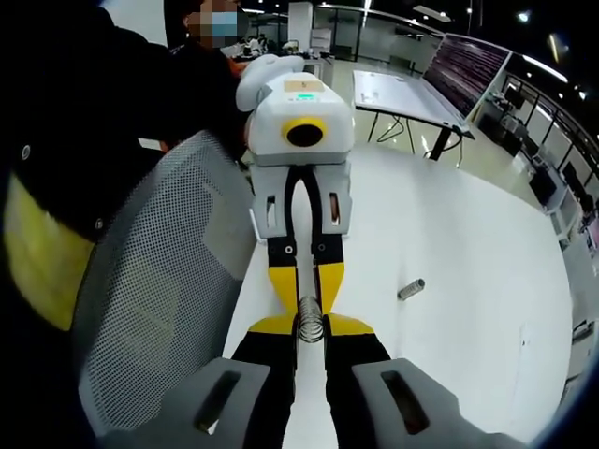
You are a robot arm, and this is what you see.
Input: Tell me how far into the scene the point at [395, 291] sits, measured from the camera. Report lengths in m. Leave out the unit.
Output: 0.257
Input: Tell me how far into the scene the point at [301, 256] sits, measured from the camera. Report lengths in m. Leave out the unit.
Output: 0.288
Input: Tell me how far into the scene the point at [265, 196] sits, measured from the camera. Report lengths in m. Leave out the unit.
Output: 0.152
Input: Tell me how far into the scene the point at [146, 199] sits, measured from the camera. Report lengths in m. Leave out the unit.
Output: 0.162
